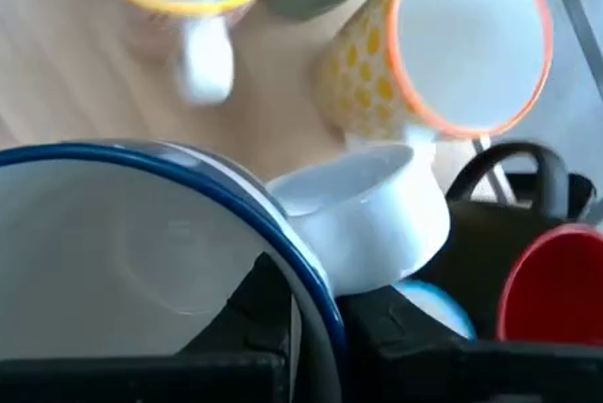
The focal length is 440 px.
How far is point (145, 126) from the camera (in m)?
0.29
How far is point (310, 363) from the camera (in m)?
0.08
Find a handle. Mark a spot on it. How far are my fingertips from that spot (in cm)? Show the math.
Where the fingertips would meet: pixel (304, 268), depth ≈ 10.9 cm
Handle: pixel (205, 66), depth ≈ 16.5 cm
Forward = object depth - fingertip depth = 16.5 - 10.9 = 5.6 cm
Right of the fingertips ≈ -3.2 cm
Down from the fingertips ≈ -6.7 cm
Total distance = sqrt(forward^2 + right^2 + down^2) = sqrt(5.6^2 + (-3.2)^2 + (-6.7)^2) = 9.3 cm
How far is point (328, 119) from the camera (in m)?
0.28
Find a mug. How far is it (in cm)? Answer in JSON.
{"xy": [431, 70], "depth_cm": 18.4}
